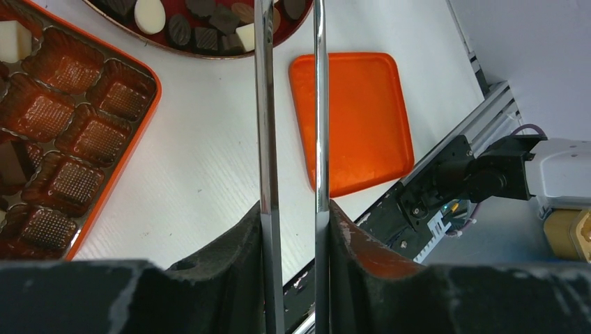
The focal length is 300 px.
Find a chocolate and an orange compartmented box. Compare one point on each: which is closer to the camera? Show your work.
Chocolate: pixel (177, 26), depth ≈ 30.1 cm
Orange compartmented box: pixel (97, 81), depth ≈ 24.5 cm
Depths: 24.5 < 30.1
Answer: orange compartmented box
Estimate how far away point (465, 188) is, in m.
0.419
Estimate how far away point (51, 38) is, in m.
0.237
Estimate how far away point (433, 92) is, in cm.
51.1
